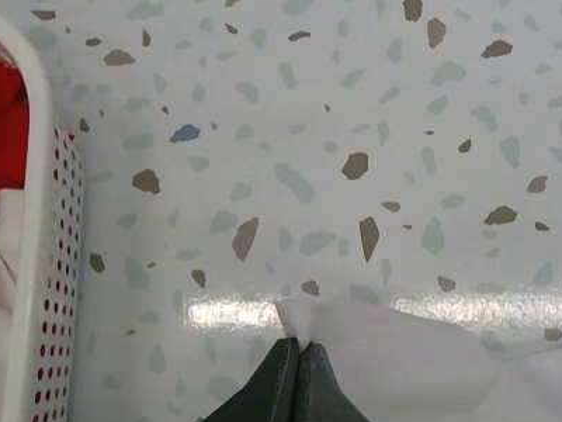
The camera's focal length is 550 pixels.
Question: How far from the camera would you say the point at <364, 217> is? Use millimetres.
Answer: Estimated at 325 millimeters.

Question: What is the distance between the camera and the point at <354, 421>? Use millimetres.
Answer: Looks like 87 millimeters.

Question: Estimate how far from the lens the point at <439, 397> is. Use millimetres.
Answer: Maybe 278 millimeters.

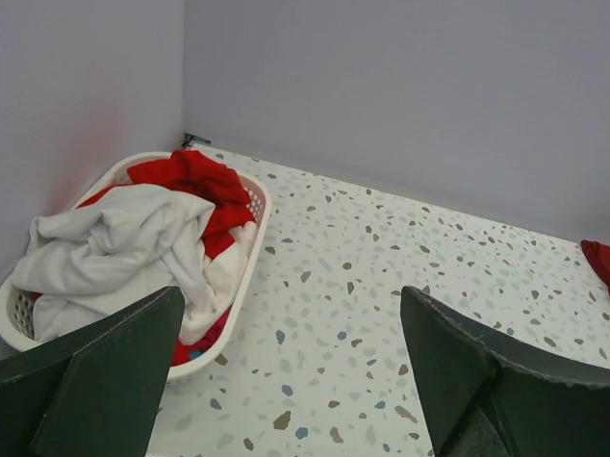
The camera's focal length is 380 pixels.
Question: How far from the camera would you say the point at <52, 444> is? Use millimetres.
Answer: Estimated at 72 millimeters.

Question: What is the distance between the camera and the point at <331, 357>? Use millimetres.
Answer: Looks like 503 millimeters.

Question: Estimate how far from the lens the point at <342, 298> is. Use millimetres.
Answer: Maybe 579 millimeters.

